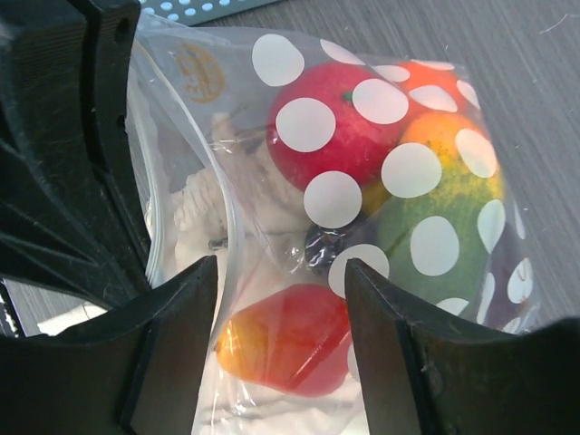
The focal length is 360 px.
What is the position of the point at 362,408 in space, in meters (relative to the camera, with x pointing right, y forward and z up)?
(0.057, 0.263, -0.139)

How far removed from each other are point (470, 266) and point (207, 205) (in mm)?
180

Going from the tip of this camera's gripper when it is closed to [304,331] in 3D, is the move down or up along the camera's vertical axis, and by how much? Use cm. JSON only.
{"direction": "down", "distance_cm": 3.6}

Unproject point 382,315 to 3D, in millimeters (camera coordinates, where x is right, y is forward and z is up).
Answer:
(24, 87, -23)

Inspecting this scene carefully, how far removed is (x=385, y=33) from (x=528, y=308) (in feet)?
0.863

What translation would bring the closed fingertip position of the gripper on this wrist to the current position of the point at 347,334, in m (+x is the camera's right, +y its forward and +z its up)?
(0.033, 0.028, -0.039)

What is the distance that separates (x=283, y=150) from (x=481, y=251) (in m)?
0.114

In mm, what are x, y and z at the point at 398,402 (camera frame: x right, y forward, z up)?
(25, 77, -39)

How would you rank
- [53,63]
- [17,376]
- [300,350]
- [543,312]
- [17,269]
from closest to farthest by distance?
[17,376], [53,63], [17,269], [300,350], [543,312]

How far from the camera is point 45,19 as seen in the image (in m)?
0.078

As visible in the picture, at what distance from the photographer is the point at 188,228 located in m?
0.265

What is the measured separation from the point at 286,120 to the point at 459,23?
9.15 inches

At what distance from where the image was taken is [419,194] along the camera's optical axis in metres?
0.178

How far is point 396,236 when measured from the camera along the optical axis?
0.174m

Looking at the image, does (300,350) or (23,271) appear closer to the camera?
(23,271)

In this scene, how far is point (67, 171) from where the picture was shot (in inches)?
4.08

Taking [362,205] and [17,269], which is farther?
[362,205]

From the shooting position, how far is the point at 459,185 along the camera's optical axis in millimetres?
182

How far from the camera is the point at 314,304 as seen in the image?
0.584 feet

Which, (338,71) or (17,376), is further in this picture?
(338,71)

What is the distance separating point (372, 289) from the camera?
0.104 meters

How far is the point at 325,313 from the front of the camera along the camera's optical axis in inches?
6.95

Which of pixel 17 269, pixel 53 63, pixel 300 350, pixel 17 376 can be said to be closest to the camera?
pixel 17 376

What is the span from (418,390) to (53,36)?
0.352 ft

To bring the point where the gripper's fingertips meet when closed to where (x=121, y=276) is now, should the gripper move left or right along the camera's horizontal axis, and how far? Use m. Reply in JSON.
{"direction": "left", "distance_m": 0.060}

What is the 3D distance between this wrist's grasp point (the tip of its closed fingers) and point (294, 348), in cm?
5.2

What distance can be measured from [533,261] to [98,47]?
33.7 centimetres
